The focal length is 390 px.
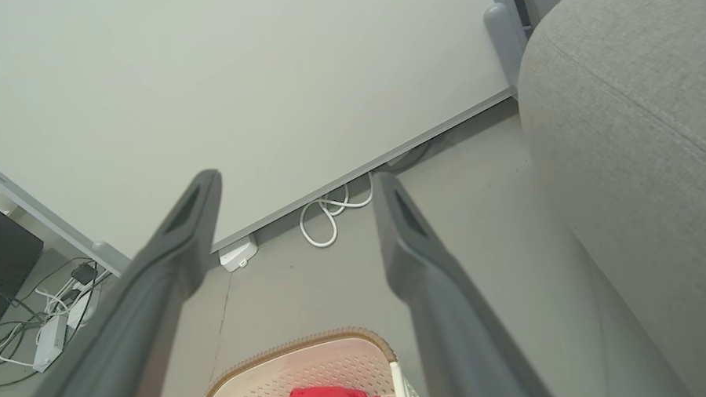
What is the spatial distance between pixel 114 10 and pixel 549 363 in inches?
31.16

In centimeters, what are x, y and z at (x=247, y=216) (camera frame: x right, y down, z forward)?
(-24.1, 4.3, 85.9)

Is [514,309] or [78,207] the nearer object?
[514,309]

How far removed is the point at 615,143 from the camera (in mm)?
282

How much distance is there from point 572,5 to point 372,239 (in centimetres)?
52.4

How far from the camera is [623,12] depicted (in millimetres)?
304

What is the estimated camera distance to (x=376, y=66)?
675 mm

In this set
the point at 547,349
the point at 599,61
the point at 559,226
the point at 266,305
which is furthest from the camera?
the point at 266,305

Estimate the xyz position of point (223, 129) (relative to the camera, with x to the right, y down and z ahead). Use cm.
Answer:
(-25.0, -13.2, 70.7)

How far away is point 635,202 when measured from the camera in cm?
27.3

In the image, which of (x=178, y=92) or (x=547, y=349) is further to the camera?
(x=178, y=92)

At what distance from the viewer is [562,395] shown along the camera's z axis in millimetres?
484

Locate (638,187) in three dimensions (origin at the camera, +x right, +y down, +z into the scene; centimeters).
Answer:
(18.2, -0.7, 26.6)

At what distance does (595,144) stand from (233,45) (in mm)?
533

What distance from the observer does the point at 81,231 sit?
0.817 m

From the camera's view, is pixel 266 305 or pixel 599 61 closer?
pixel 599 61

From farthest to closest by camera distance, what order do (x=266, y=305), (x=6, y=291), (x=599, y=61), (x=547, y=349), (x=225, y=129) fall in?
(x=6, y=291)
(x=266, y=305)
(x=225, y=129)
(x=547, y=349)
(x=599, y=61)

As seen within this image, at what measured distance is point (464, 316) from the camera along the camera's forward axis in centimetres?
7.1

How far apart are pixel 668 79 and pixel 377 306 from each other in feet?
1.722

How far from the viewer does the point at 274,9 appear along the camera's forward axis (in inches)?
22.94

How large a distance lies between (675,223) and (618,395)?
1.028 ft

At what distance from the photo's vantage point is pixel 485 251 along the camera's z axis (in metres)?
0.651

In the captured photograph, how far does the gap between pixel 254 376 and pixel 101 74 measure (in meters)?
0.553
